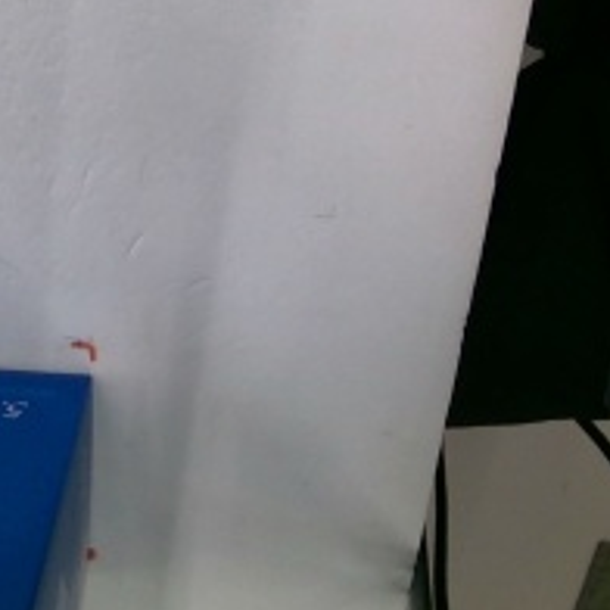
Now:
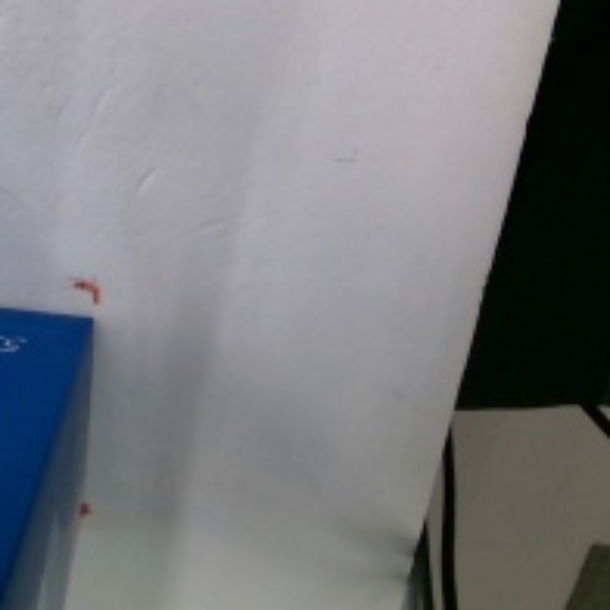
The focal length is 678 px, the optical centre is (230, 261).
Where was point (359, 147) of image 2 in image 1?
[337, 203]
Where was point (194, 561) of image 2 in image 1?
[199, 598]
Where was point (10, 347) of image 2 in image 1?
[13, 412]
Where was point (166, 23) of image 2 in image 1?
[148, 97]
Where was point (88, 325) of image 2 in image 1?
[86, 382]
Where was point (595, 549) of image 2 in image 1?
[602, 546]
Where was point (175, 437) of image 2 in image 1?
[175, 482]
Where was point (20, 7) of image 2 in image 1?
[8, 89]
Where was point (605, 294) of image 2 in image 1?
[585, 318]
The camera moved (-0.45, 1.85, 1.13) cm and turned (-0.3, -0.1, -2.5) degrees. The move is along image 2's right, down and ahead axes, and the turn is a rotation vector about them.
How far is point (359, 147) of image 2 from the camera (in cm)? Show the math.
Match in image 1: (337, 203)
Lens distortion: small
Without the rotation = (337, 203) rotated by (0.3, 0.1, 2.5) degrees = (341, 204)
Parallax in y = 204 - 147 = 57 px
Pixels from centre = 204 - 261 = -57 px
Depth = (focal length * move down - pixels from centre * move ahead) / parallax = (678 * 1.85 - (-57) * 1.13) / 57 = (1254.3 - (-64.41)) / 57 = 1318.71 / 57 = 23.1 cm
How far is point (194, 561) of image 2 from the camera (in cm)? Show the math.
Match in image 1: (199, 598)
Lens distortion: small
Without the rotation = (199, 598) rotated by (0.3, 0.1, 2.5) degrees = (186, 592)
Parallax in y = 592 - 561 = 31 px
Pixels from centre = 592 - 261 = 331 px
Depth = (focal length * move down - pixels from centre * move ahead) / parallax = (678 * 1.85 - 331 * 1.13) / 31 = (1254.3 - 374.03) / 31 = 880.27 / 31 = 28.4 cm
